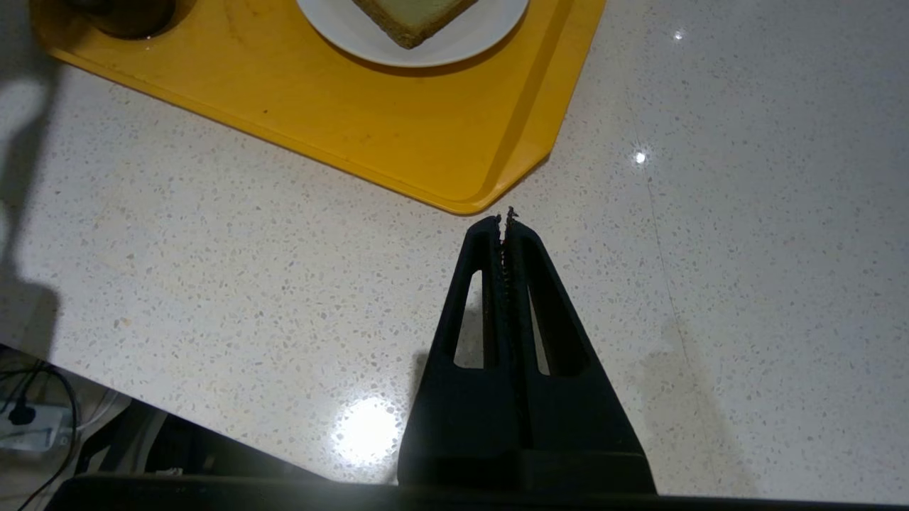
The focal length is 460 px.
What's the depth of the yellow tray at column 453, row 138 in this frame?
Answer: 346 millimetres
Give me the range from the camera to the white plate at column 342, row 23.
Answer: 356 millimetres
